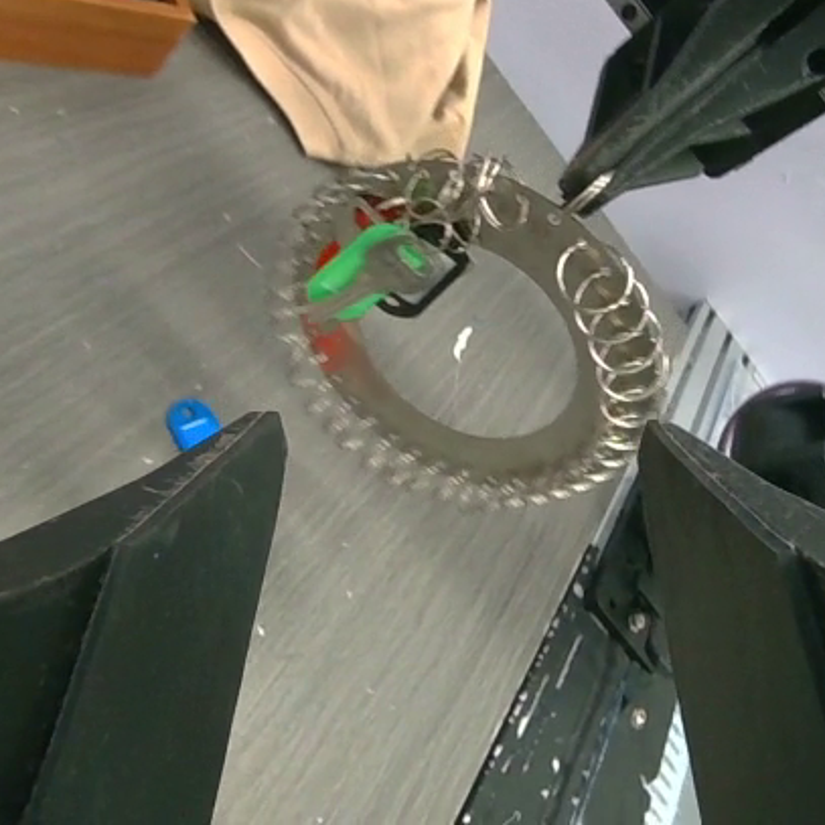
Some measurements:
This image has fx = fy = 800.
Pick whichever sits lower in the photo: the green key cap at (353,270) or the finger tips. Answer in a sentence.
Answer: In the photo, the finger tips appear lower than the green key cap at (353,270).
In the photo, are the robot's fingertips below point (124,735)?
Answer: No.
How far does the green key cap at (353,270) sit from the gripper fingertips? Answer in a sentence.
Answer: Distance is 106 mm.
